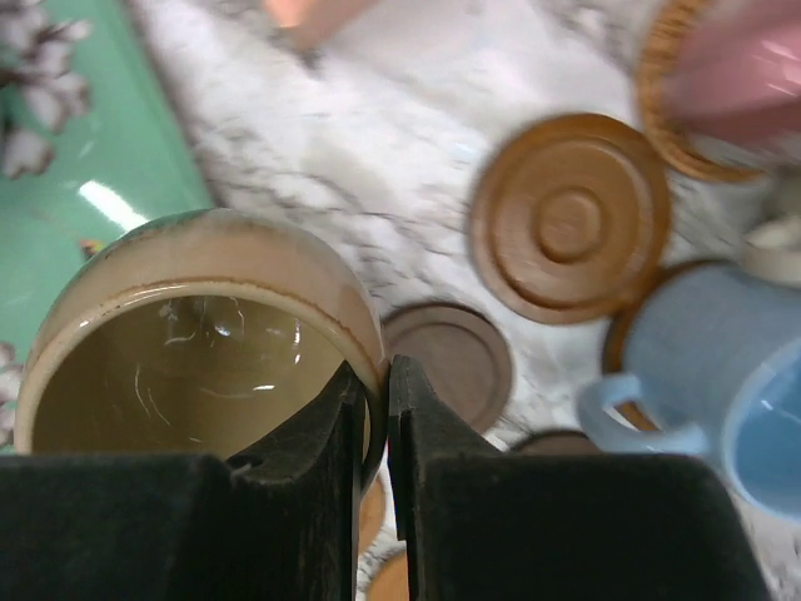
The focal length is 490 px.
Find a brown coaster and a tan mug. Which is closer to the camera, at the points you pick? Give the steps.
Brown coaster: at (459, 349), depth ≈ 27.1 cm
Tan mug: at (202, 331), depth ≈ 16.5 cm
Comparison: 16.5 < 27.1
Closer: tan mug
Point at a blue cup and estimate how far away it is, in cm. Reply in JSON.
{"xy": [714, 343], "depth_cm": 21.3}
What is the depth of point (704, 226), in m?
0.270
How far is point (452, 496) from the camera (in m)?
0.033
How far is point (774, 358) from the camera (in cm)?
18.7
